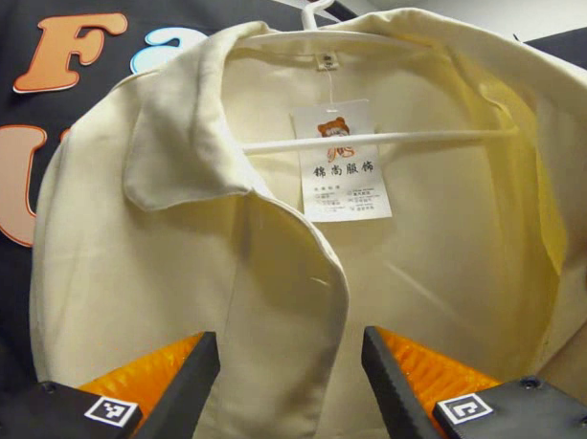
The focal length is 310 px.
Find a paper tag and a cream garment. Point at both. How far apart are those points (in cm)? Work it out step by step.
Paper tag: at (339, 168), depth ≈ 19.6 cm
Cream garment: at (181, 252), depth ≈ 17.9 cm
Offset in the image plane ≈ 11.6 cm
Depth offset = 19.6 - 17.9 = 1.7 cm
Distance = √(offset in the image plane² + depth offset²) = √(11.6² + 1.7²) = 11.7 cm
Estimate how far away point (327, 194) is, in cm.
19.3
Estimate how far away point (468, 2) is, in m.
1.64
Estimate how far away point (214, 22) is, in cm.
78.4
